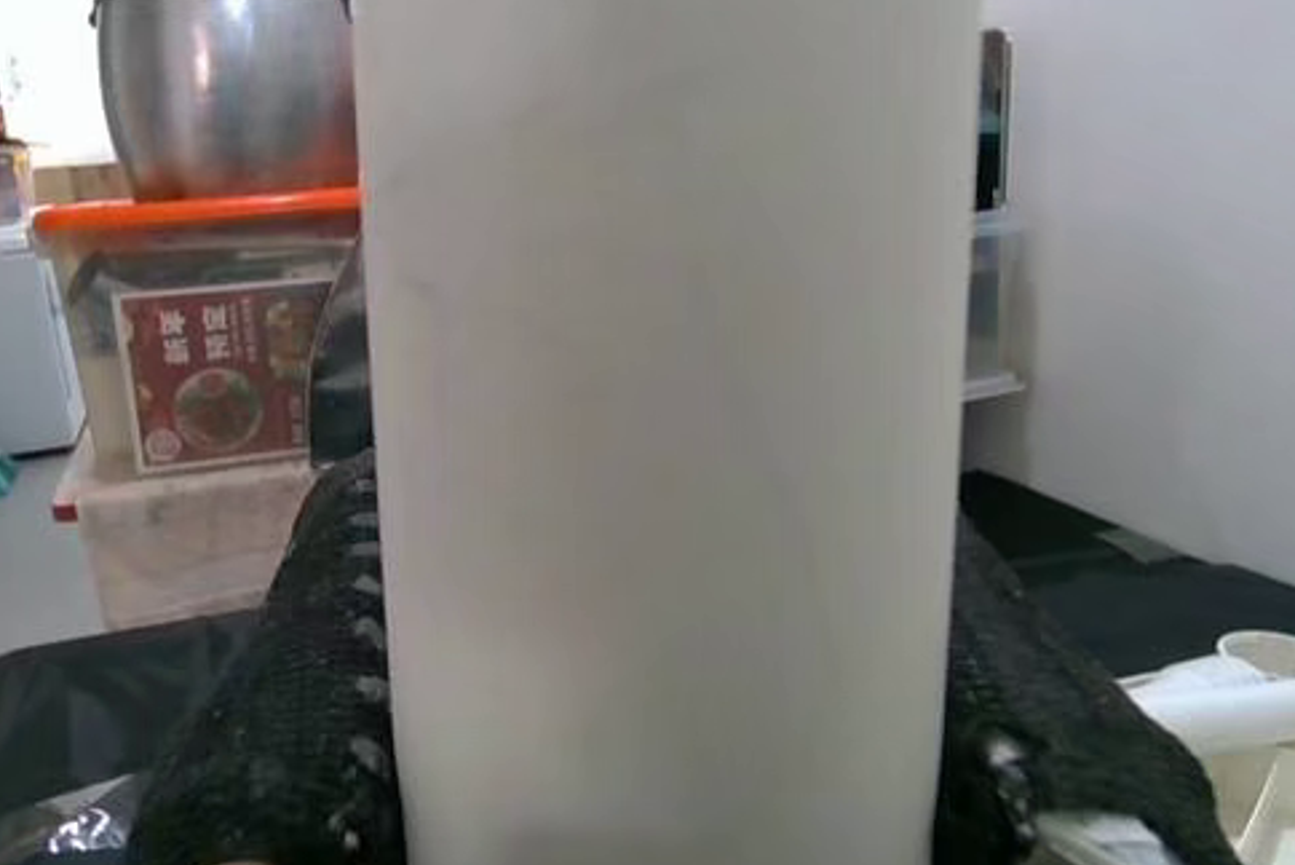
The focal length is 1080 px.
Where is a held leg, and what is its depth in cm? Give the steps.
Pixel: (667, 416)
Endpoints: (375, 412), (959, 412)
Size in the image = 959 − 375 = 584 px
Actual size ≈ 3.2 cm
Depth = focal length × actual size ÷ size in the image = 1080 × 3.2 ÷ 584 = 5.9 cm
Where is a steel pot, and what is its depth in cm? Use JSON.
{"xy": [218, 76], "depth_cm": 115.6}
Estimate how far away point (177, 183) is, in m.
1.20
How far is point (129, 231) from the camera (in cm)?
111.8
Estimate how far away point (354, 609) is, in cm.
6.7
